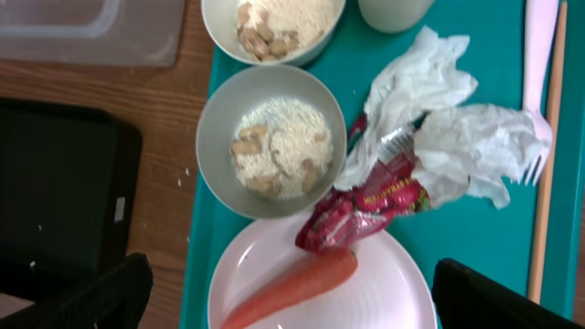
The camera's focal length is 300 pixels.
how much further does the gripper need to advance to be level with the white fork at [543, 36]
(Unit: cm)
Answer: 17.9 cm
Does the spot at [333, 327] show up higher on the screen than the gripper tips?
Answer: no
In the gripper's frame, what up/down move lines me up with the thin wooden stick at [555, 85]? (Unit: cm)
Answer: up: 2.7 cm
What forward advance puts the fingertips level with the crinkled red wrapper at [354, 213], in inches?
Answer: 3.9 in
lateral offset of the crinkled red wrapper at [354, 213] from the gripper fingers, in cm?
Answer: right: 4.2 cm
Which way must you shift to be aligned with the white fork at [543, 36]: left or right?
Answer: right
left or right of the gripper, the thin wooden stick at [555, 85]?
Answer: right
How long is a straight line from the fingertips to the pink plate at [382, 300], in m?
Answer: 0.184 m
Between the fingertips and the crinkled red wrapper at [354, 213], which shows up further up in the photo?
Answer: the crinkled red wrapper at [354, 213]
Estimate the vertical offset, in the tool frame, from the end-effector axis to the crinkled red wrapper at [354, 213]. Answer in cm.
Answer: down: 4.8 cm
